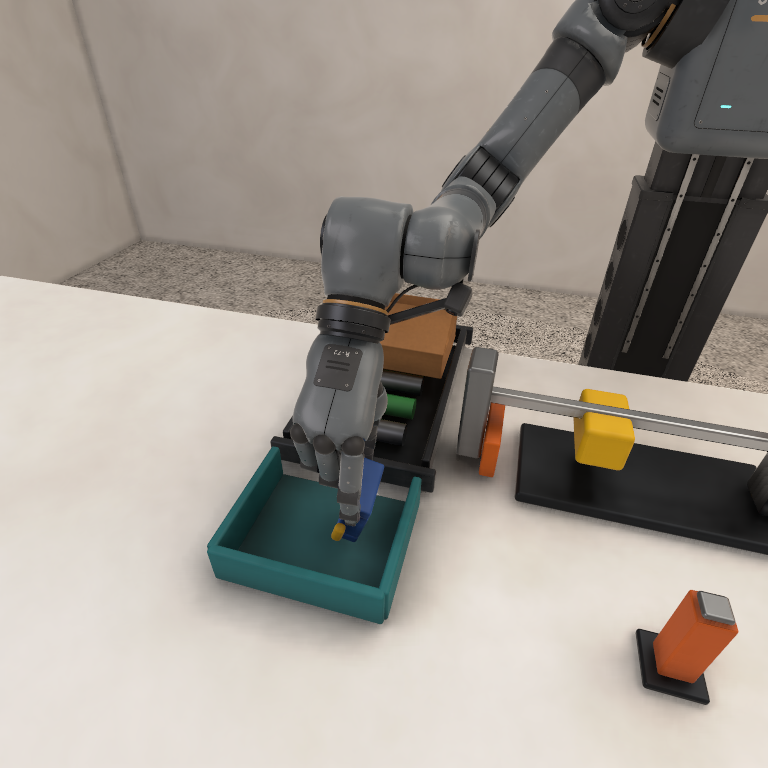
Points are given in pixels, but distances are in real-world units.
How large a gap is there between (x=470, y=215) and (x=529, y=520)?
1.080 ft

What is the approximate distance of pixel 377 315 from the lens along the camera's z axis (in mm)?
413

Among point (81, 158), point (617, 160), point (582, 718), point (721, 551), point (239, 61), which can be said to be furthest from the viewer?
point (81, 158)

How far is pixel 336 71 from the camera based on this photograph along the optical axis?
2.374 meters

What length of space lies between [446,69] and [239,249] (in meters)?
1.583

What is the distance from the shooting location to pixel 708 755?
1.215 feet

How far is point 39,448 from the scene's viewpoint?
24.49 inches

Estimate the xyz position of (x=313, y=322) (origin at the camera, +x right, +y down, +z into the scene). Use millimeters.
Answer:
(-346, -302, 2410)

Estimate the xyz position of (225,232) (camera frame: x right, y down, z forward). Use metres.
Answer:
(-0.986, -0.942, 3.055)

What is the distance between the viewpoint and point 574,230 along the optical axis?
8.199ft

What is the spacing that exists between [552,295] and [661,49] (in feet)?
6.970

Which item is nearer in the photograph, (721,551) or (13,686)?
(13,686)

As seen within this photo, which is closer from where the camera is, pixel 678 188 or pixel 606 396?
pixel 606 396

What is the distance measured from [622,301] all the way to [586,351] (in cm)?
16.8

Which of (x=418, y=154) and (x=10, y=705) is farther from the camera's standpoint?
(x=418, y=154)

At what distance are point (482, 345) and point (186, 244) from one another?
2.095m

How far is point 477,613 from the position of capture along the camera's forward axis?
0.457m

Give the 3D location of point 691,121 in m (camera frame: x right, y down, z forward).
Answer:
(0.407, -0.348, 0.651)

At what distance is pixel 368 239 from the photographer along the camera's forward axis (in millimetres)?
400

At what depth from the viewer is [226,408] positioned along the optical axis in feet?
2.264

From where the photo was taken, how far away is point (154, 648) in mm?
428

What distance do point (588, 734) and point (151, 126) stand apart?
3.312m

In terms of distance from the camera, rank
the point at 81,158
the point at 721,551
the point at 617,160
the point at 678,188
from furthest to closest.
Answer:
the point at 81,158
the point at 617,160
the point at 678,188
the point at 721,551
